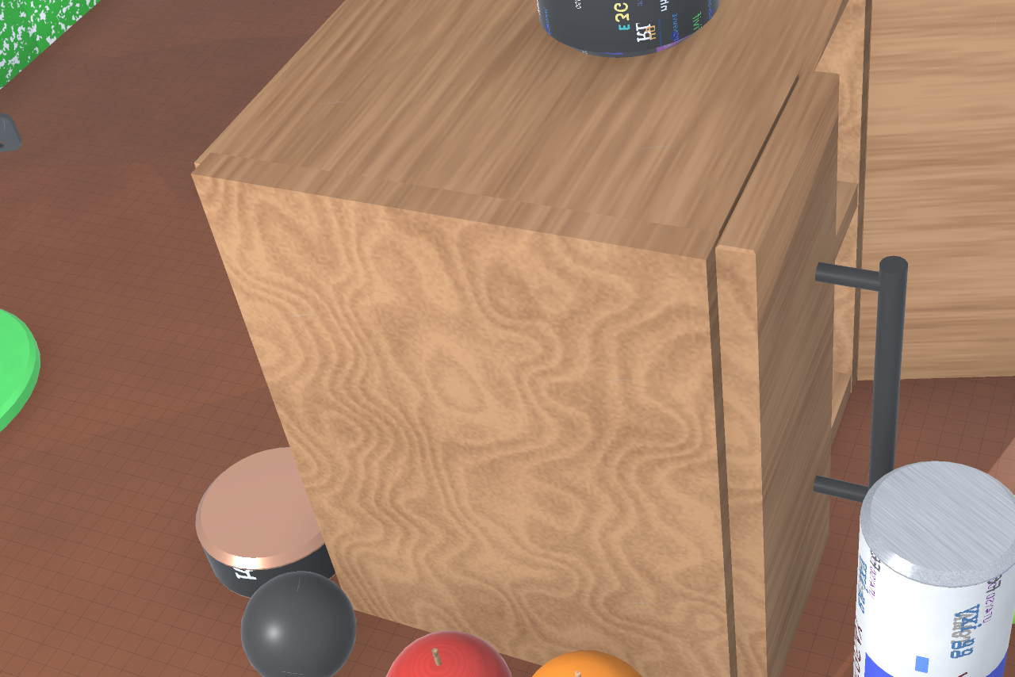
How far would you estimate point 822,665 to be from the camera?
26.43 inches

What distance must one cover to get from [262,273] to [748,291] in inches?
8.02

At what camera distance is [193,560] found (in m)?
0.775

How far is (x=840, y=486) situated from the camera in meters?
0.647

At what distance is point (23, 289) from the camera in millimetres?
978

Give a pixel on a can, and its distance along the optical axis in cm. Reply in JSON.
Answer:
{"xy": [260, 523], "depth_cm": 74.1}

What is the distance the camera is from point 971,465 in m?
0.747

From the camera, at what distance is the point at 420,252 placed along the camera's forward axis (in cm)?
52.1

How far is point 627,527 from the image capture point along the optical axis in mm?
585

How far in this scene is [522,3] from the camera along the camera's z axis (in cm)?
60.6

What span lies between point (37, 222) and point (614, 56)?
0.614m

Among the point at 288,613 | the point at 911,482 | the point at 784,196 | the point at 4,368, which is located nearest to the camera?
the point at 784,196

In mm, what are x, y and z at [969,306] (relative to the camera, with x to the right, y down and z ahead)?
(248, -17, 754)

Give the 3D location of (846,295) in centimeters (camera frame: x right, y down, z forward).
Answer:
(18.1, -2.3, 75.0)

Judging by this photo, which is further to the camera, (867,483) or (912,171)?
(867,483)

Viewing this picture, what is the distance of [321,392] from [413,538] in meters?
0.095

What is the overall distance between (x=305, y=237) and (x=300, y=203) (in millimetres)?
17

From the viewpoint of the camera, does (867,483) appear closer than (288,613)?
No
